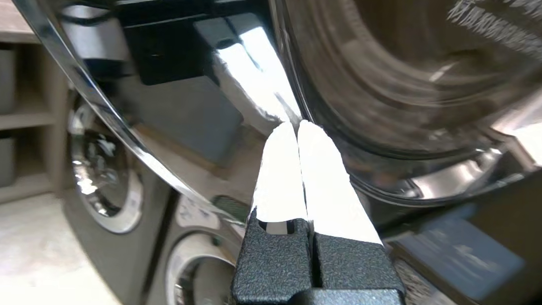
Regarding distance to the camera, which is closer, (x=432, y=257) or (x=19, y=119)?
(x=432, y=257)

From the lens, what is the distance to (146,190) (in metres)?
1.006

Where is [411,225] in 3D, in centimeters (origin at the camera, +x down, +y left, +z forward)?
(10.8, -20.8, 48.8)

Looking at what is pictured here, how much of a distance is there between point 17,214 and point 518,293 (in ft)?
6.155

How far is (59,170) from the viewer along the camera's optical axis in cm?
150.0

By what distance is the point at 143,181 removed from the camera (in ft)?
3.289

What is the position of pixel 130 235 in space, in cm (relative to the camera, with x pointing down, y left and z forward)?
(28.8, 48.9, 113.6)

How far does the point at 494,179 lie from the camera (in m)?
0.406

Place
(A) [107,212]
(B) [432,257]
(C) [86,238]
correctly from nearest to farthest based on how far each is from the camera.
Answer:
1. (B) [432,257]
2. (A) [107,212]
3. (C) [86,238]

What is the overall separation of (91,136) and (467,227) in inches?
46.55

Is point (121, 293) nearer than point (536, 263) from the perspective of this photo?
No

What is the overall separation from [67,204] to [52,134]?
1.052 ft

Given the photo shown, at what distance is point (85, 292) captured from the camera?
1372 mm

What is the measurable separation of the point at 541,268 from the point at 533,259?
0.014m

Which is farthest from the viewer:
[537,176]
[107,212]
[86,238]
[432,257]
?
[86,238]

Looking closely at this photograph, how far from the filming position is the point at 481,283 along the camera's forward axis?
17.76 inches

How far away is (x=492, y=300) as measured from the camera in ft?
1.481

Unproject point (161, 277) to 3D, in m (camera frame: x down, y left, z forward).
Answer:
(0.395, 0.346, 1.036)

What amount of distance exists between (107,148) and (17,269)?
0.725 meters

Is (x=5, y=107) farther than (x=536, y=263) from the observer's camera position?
Yes

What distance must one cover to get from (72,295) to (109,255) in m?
0.281

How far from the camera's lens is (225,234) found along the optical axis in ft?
2.553

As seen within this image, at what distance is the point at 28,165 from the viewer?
1712 millimetres
